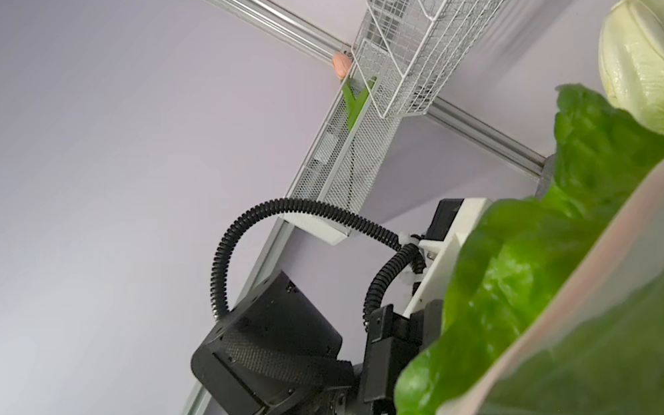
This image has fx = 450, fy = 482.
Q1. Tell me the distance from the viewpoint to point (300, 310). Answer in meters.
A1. About 0.257 m from the camera.

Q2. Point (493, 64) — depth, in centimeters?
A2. About 66.5 cm from the camera.

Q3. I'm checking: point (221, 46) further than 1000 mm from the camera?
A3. no

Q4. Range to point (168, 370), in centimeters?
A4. Maybe 75.7 cm.

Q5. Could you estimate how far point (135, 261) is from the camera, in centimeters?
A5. Approximately 78.3 cm.

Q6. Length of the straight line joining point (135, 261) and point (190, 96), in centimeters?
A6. ~26.7 cm

